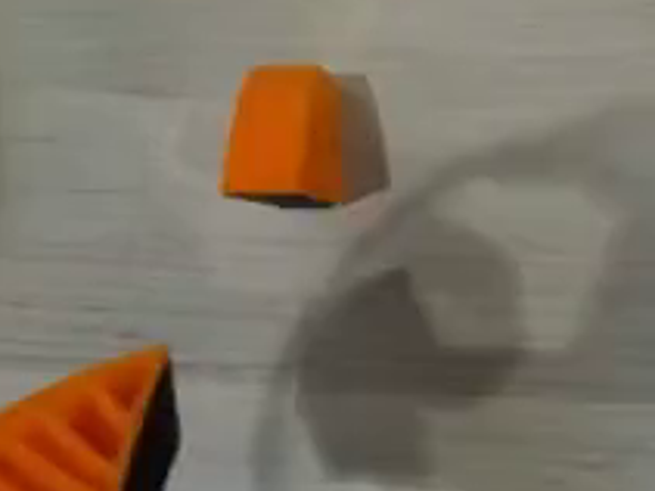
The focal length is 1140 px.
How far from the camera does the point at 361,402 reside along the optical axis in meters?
0.369

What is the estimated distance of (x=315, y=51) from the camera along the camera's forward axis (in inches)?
14.60

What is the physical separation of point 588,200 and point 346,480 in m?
0.120

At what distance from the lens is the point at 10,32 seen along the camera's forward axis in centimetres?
38.3

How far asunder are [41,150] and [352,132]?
0.101 meters

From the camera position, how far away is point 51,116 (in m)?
0.382

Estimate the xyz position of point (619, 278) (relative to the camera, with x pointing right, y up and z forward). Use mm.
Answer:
(94, -10, 358)

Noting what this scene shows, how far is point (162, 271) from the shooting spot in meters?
0.377

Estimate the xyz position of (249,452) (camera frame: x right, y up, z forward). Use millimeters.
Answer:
(-25, -68, 373)

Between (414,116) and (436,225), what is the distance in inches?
1.40

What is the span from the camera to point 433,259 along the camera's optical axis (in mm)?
366

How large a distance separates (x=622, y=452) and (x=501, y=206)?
0.291ft

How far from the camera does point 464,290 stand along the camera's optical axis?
0.364m

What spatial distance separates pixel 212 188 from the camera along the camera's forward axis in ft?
1.230

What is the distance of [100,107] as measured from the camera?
0.380 metres

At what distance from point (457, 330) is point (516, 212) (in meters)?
0.042

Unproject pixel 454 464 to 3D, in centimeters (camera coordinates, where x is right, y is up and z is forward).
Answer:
(4.2, -7.1, 36.5)

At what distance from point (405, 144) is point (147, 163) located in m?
0.084
